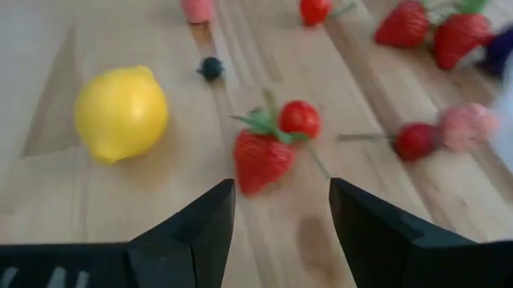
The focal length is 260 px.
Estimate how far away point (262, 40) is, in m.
0.198
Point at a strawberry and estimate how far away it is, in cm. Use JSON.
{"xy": [260, 161], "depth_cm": 12.7}
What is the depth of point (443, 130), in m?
0.151
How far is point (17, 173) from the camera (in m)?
0.146
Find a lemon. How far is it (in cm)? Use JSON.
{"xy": [121, 113], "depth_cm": 12.4}
